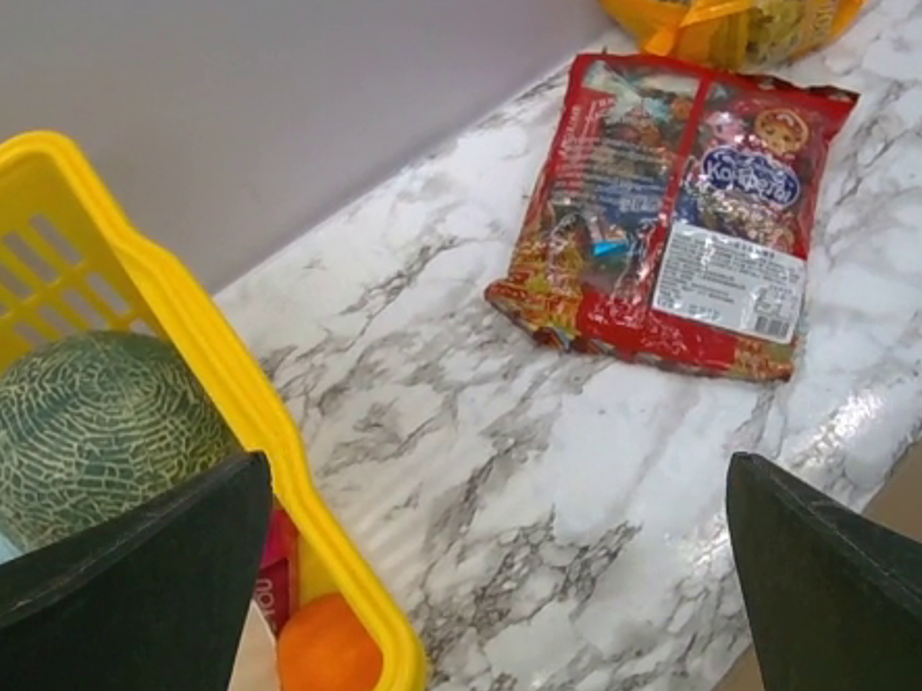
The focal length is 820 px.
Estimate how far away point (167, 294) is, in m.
0.339
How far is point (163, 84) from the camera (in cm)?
45.5
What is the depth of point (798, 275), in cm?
55.6
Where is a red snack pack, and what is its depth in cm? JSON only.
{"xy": [664, 236], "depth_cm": 55.2}
